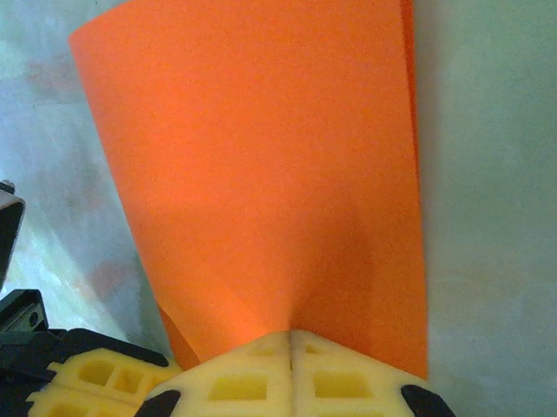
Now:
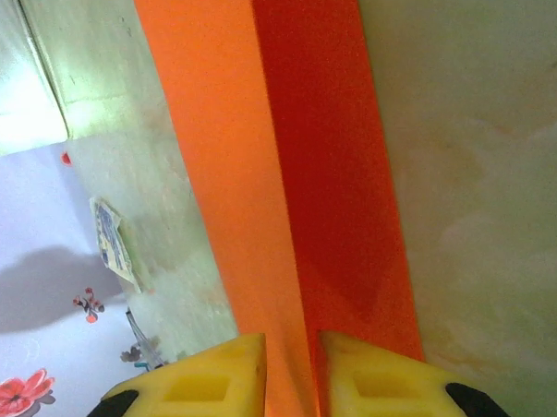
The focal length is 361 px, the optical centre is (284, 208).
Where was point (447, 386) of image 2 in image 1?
on the gripper
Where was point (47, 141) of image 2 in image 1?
out of view
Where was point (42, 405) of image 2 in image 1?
out of view
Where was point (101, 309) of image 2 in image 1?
out of view
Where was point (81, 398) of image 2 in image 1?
out of view
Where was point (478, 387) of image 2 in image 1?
on the gripper
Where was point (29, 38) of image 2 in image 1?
out of view
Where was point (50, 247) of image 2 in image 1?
out of view
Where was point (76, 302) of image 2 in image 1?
out of view
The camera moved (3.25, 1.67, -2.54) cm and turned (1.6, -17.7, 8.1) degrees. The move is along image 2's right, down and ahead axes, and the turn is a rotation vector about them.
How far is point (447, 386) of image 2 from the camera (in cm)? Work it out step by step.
Match in image 1: it moves with the camera, so can't triangulate
Estimated depth ≈ 6.3 cm
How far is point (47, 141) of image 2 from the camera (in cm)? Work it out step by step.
Match in image 1: out of view, so can't triangulate
Estimated depth ≈ 46.6 cm
